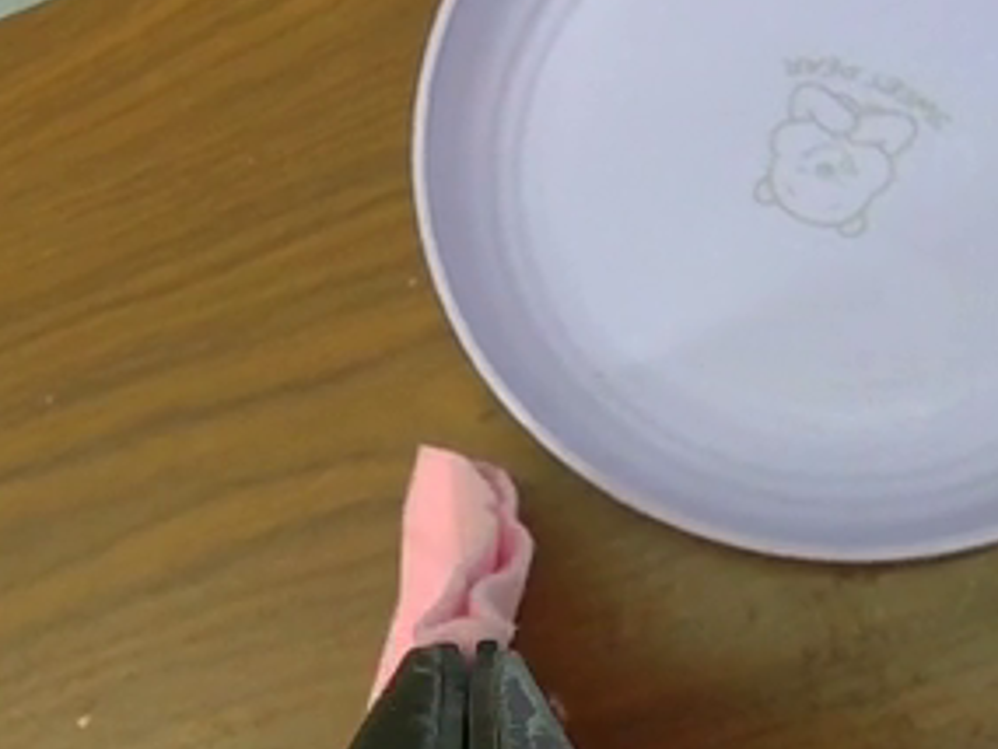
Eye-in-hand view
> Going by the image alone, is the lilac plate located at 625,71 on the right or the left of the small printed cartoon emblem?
left
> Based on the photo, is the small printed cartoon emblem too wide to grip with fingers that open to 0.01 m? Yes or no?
Yes
